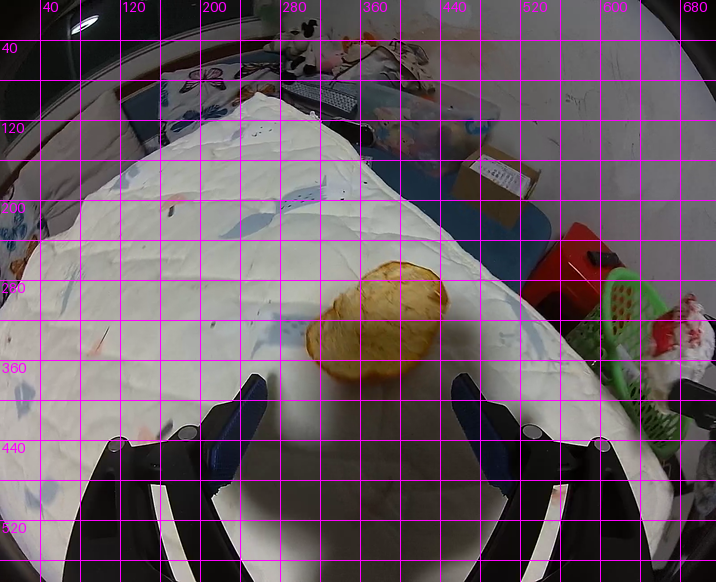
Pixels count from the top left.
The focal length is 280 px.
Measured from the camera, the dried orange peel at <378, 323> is 122 mm away.
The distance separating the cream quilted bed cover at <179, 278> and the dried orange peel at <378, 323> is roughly 135 mm.
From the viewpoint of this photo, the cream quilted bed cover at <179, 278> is 157 mm away.
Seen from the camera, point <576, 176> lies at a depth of 577 mm.
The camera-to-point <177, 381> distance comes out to 122 mm.
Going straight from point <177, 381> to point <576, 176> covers 997 mm.
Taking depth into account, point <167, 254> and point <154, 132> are 1234 mm apart.
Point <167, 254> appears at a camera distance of 167 mm.
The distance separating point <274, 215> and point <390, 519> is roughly 201 mm.
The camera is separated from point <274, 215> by 189 mm.
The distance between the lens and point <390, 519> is 95 mm.
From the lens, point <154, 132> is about 794 mm away.
